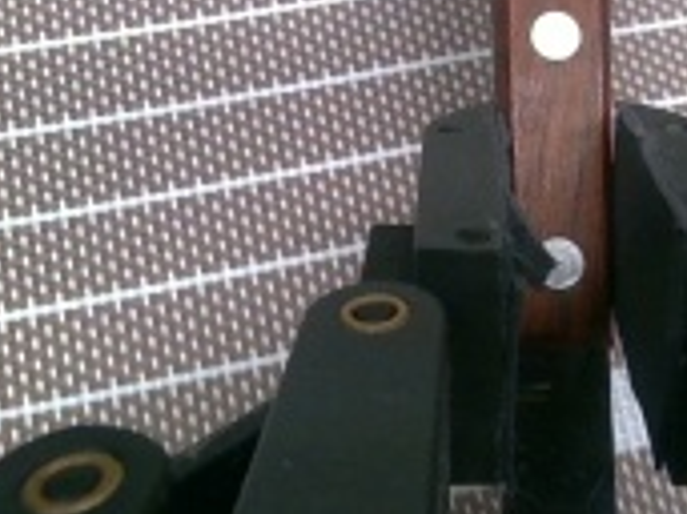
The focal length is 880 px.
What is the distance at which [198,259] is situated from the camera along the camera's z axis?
12.8 centimetres

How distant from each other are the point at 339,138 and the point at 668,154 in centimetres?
5.7

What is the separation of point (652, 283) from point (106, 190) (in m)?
0.08

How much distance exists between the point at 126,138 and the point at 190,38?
18 mm

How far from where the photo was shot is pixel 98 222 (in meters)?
0.13

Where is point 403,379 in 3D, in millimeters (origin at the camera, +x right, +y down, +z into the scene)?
(5, 9, 65)

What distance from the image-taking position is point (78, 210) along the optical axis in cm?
13.0

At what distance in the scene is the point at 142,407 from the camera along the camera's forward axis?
0.12 m

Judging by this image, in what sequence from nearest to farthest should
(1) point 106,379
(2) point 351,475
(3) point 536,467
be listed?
1. (2) point 351,475
2. (3) point 536,467
3. (1) point 106,379

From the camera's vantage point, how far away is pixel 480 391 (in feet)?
0.25

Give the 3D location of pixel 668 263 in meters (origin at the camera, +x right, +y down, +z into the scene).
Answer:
(0.030, 0.001, 0.077)

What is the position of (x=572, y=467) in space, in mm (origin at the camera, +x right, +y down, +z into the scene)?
(24, 22, 90)

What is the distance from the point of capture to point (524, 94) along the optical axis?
9.3 cm

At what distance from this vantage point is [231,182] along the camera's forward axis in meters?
0.13

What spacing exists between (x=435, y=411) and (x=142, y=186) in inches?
3.13

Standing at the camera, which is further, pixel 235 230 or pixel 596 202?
pixel 235 230

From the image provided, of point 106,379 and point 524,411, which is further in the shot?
point 106,379

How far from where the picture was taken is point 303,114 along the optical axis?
130 millimetres

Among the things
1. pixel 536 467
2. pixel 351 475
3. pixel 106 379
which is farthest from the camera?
pixel 106 379

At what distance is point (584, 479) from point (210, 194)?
0.220ft

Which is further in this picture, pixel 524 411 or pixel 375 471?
pixel 524 411

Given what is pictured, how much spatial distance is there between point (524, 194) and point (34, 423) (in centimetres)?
7.4

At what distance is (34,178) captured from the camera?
131mm
